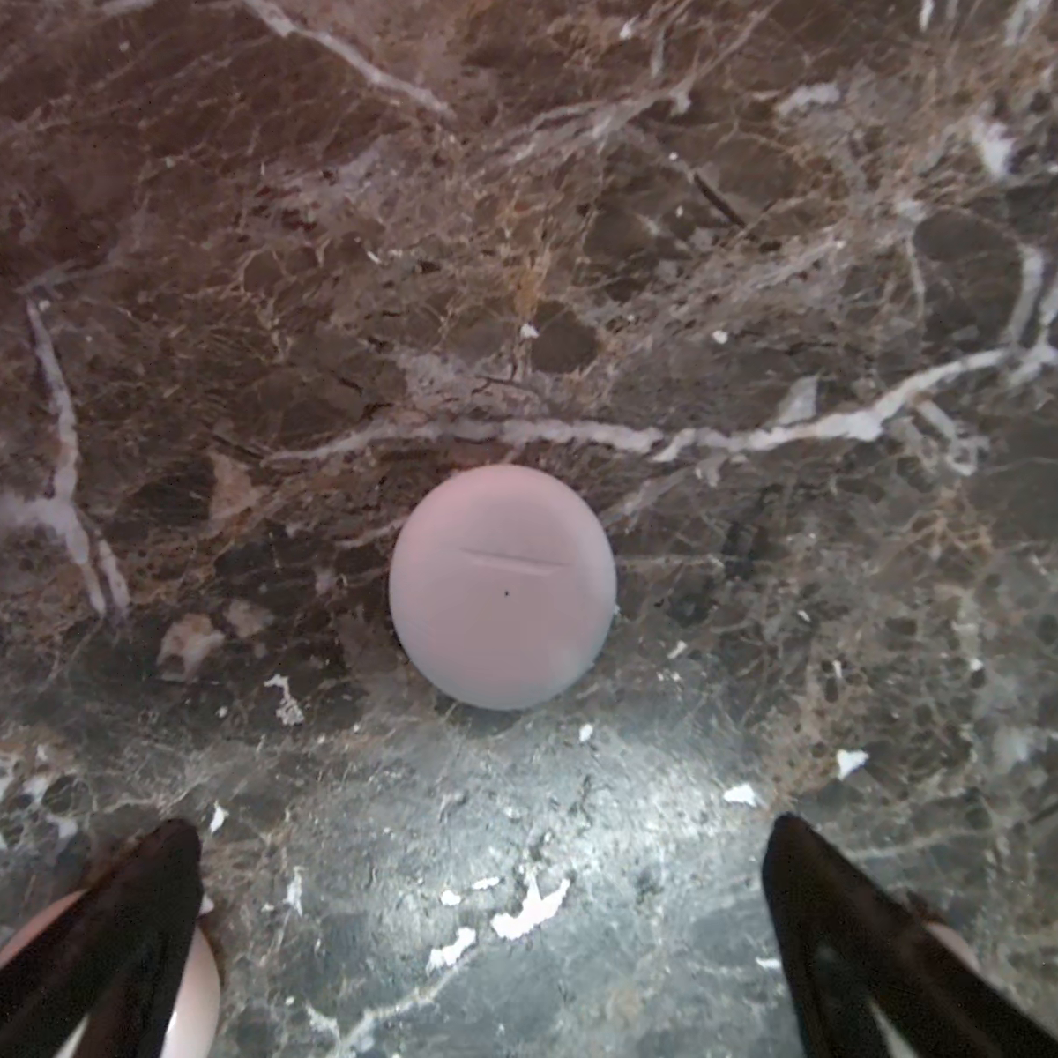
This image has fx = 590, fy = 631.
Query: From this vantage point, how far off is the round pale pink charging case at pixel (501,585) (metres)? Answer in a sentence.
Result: Seen from the camera, the round pale pink charging case at pixel (501,585) lies at a depth of 0.124 metres.
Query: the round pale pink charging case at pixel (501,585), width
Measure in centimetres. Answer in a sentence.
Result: The round pale pink charging case at pixel (501,585) has a width of 4.8 centimetres.
